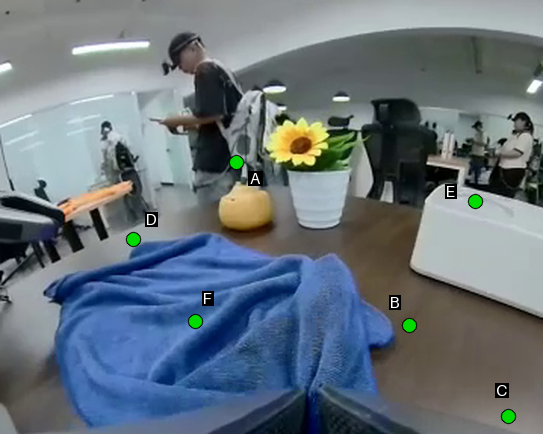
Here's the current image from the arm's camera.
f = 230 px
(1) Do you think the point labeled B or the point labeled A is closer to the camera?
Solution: the point labeled B
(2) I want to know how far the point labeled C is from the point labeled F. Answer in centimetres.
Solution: 23.9 centimetres
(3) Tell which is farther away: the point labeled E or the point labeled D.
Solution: the point labeled D
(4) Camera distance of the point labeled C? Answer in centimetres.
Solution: 5.9 centimetres
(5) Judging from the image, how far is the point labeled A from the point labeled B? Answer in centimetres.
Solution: 136.3 centimetres
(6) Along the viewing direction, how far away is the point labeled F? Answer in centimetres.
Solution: 16.4 centimetres
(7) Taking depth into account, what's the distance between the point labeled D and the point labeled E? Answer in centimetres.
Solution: 58.8 centimetres
